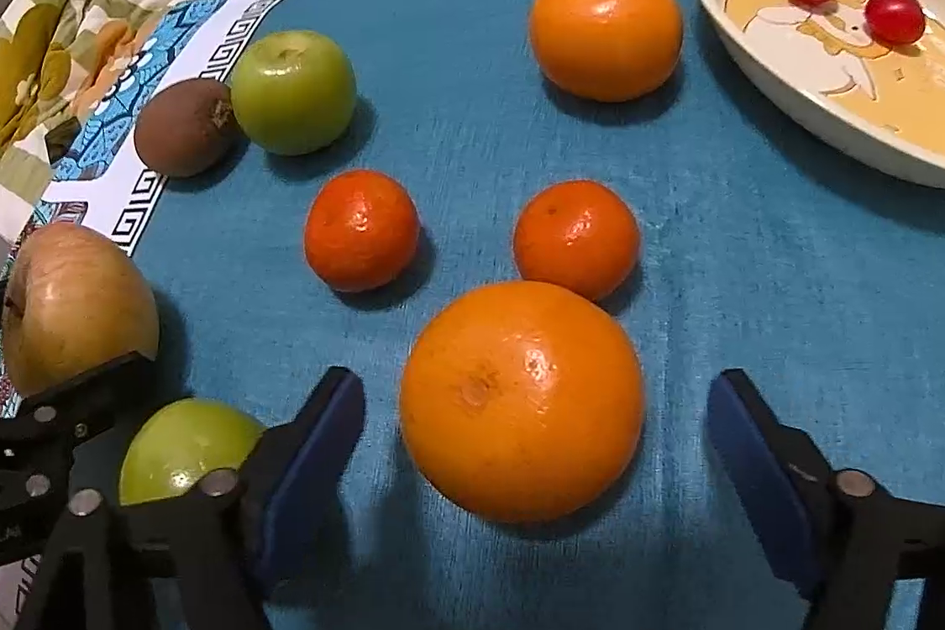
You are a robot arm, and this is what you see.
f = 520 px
Looking at the large orange, how wide is it? Measure in metres. Number only.
0.055
Range to the large orange? Measure in metres. Number only.
0.099
Give the depth of the cream bowl relative to the camera. Measure in metres. Number only.
0.187
What's the spatial distance between the large orange at (524, 399) and the cream bowl at (879, 95)? Measure in metres. Number only.
0.205
